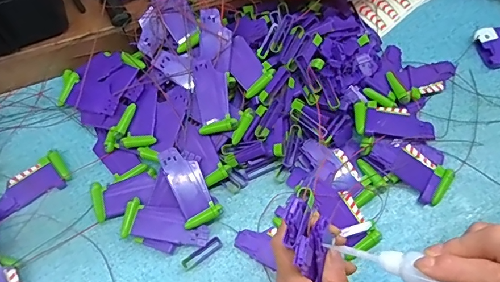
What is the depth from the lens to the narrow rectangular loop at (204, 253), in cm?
42.0
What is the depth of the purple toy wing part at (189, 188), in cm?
43.5
